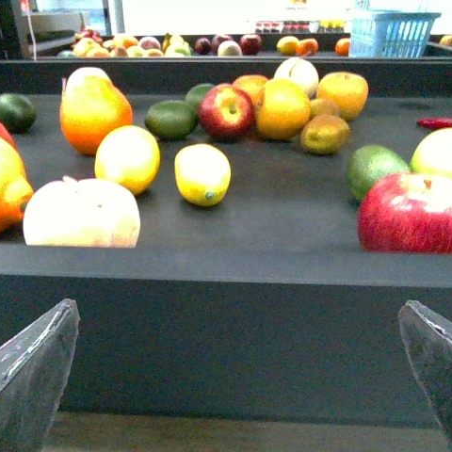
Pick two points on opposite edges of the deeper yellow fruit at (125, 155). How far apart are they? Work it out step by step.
Actual size: about 6.4 cm
Endpoints: (100, 144), (158, 170)
Size in pixels = sqrt((158 - 100)^2 + (170 - 144)^2) = 64 px
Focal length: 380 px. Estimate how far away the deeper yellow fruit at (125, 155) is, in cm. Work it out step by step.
Depth = focal length * actual size / size in pixels = 380 * 6.4 / 64 = 38.0 cm
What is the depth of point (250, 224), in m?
0.352
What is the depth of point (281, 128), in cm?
53.8
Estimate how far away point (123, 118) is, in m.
0.482
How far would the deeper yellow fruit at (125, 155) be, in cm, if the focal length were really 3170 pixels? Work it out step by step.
Depth = focal length * actual size / size in pixels = 3170 * 6.4 / 64 = 317.0 cm
